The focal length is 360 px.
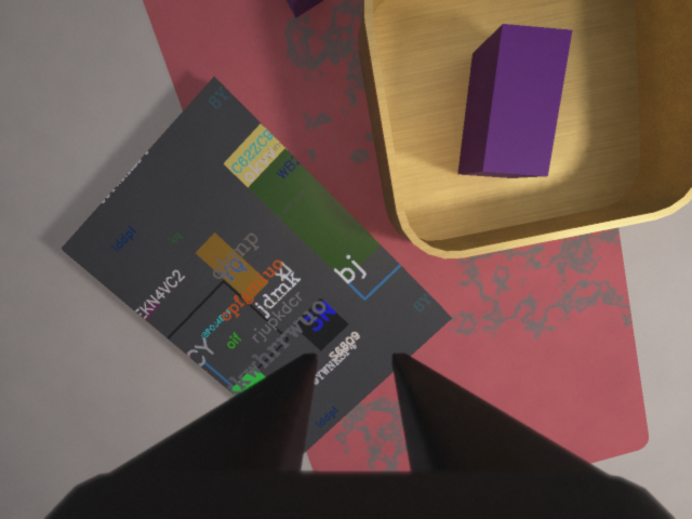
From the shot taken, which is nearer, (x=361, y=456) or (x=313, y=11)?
(x=313, y=11)

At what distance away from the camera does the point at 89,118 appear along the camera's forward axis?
0.23 meters

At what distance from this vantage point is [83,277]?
0.830ft

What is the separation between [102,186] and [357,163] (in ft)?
0.56

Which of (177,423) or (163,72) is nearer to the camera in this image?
(163,72)

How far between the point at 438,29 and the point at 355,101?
0.07 metres

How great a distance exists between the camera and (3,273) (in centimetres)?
25.1

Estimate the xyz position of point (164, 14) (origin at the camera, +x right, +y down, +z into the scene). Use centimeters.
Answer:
(-11.1, -15.0, 22.3)

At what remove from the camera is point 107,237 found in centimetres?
23.4

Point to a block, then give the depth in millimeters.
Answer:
[514, 102], 196 millimeters

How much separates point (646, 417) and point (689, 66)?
0.25 metres

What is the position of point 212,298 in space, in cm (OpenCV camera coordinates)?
(-8.9, 2.6, 24.4)

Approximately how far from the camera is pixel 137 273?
0.24 metres

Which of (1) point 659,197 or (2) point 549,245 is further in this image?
(2) point 549,245

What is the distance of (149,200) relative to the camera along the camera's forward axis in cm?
23.0

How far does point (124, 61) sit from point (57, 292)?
0.16 m

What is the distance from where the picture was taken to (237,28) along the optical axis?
0.23m

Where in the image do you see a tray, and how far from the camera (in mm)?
(598, 130), 241 mm

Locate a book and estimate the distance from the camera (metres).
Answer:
[253, 262], 0.240 metres

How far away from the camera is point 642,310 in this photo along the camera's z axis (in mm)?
271
